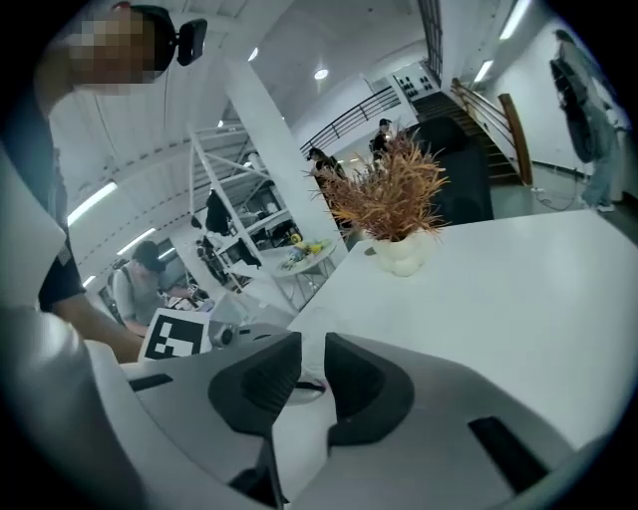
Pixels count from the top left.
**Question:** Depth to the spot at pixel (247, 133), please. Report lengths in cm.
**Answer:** About 109.3 cm from the camera.

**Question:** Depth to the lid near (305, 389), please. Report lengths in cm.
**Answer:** About 17.1 cm from the camera.

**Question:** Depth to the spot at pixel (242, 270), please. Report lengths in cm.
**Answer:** About 185.9 cm from the camera.

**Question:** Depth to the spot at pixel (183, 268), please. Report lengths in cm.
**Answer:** About 391.7 cm from the camera.

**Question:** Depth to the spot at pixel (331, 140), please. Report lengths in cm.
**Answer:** About 518.8 cm from the camera.

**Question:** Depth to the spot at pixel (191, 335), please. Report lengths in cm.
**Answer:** About 12.3 cm from the camera.

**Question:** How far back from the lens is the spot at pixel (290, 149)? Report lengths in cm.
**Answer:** Estimated at 103.8 cm.

